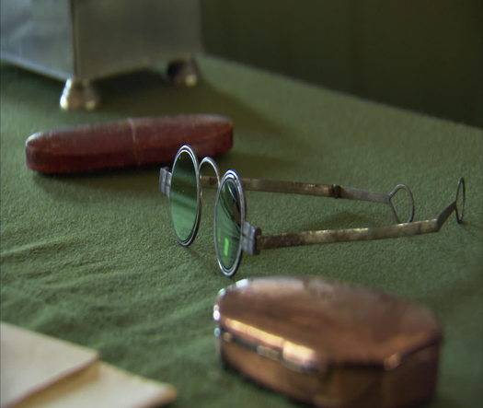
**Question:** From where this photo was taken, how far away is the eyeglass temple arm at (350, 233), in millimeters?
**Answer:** 463 millimeters

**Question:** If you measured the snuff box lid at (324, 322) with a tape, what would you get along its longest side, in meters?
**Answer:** 0.071 meters

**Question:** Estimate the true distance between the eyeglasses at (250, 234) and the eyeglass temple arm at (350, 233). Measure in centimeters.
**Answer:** 4.3 centimeters

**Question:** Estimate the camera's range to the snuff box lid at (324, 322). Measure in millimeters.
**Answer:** 376 millimeters

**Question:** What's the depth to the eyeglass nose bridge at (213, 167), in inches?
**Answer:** 18.5 inches

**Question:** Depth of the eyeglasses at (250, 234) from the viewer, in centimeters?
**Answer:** 44.3 centimeters

